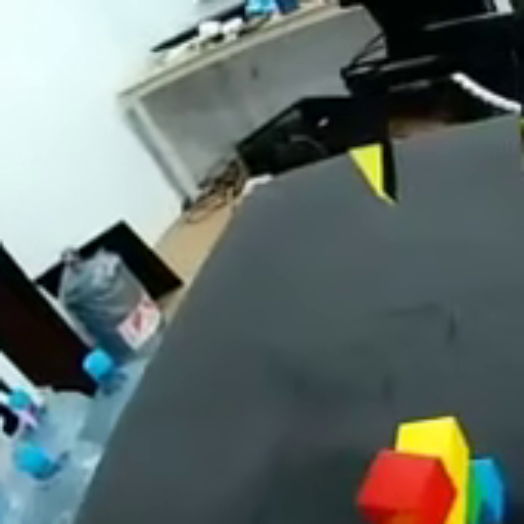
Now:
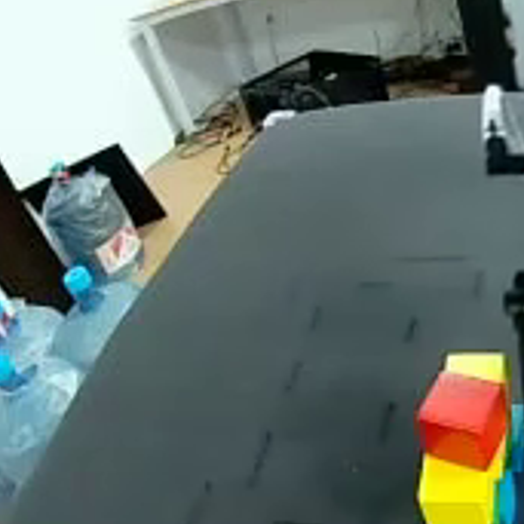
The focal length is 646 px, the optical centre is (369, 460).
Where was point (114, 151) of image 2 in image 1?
[120, 228]
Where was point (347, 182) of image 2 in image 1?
[323, 241]
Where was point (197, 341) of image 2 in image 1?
[192, 423]
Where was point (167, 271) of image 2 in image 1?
[160, 354]
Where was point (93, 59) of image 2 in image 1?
[83, 141]
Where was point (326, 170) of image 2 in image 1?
[303, 231]
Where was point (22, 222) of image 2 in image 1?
[40, 310]
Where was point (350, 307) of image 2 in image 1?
[331, 372]
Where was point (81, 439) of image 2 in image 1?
out of view
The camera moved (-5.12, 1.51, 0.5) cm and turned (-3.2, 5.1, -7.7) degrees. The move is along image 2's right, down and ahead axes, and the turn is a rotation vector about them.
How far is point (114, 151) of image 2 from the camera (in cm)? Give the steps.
In image 1: (120, 228)
Lens distortion: too large to triangulate
Depth ≈ 198.4 cm
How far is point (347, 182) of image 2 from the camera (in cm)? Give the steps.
In image 1: (323, 241)
Lens distortion: too large to triangulate
Depth ≈ 65.9 cm
